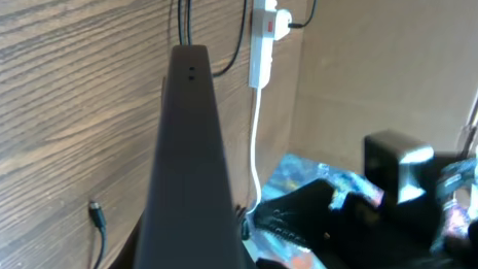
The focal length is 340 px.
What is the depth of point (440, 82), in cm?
80.1
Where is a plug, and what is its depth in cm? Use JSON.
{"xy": [270, 19], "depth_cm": 57.0}
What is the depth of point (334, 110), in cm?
96.0
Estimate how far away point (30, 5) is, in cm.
23.8
